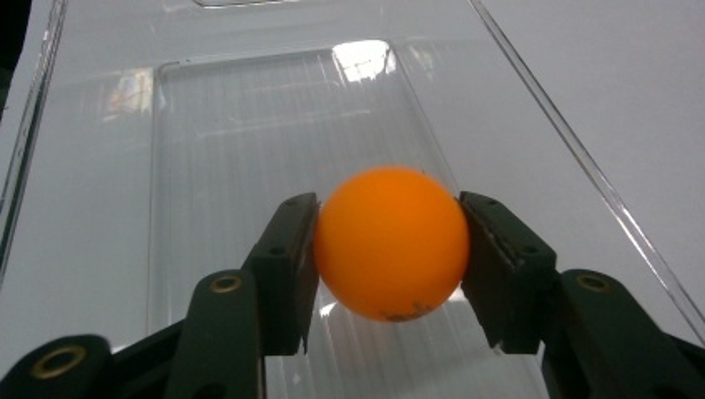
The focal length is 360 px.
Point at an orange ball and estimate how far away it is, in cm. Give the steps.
Pixel: (393, 235)
Edges: (337, 189), (445, 298)
Size in pixels = √((445 − 337)² + (298 − 189)²) = 153 px
Real size ≈ 3.7 cm
Distance from the camera = focal length × real size ÷ size in pixels = 360 × 3.7 ÷ 153 = 8.7 cm
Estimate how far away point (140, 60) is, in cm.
22.9
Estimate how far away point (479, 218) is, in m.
0.087
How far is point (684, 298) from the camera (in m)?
0.171
